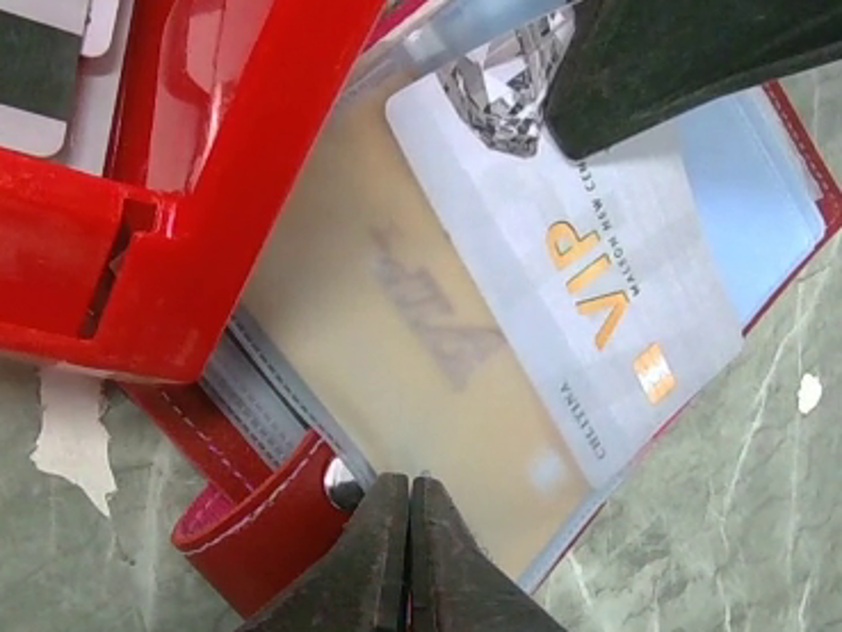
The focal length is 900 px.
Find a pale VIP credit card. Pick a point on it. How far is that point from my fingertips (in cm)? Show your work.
Where the fingertips would meet: pixel (427, 506), depth ≈ 14.9 cm
Pale VIP credit card: pixel (587, 256), depth ≈ 17.5 cm
Forward = object depth - fingertip depth = 17.5 - 14.9 = 2.6 cm
Right of the fingertips ≈ 3.2 cm
Down from the fingertips ≈ -4.6 cm
Straight-line distance = √(forward² + right² + down²) = √(2.6² + 3.2² + (-4.6)²) = 6.2 cm
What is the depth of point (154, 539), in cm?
14.6
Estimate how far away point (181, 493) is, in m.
0.149
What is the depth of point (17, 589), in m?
0.136
